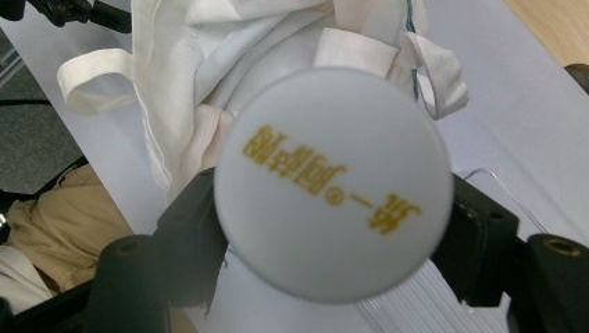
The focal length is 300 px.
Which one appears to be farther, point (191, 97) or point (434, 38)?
point (434, 38)

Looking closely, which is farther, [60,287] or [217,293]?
[60,287]

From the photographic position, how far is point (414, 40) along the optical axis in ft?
0.586

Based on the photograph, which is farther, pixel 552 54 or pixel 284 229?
pixel 552 54

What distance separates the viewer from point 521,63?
324 mm

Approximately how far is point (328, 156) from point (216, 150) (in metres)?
0.245

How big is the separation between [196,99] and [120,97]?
0.257ft

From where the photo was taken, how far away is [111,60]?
223mm

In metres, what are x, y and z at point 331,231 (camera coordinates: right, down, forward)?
(0.008, 0.015, 0.068)

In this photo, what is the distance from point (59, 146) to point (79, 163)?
0.814 m

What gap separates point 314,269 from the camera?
68 millimetres

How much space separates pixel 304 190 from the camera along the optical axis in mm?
69

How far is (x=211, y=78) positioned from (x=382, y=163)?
0.272 meters

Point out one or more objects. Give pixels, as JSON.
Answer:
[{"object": "clear tray", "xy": [417, 294]}]

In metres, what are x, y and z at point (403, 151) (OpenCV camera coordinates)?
(0.025, -0.003, 0.069)

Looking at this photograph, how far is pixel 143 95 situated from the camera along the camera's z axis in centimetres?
25.1

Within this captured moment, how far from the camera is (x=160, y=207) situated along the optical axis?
368mm

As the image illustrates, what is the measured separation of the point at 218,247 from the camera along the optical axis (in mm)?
85
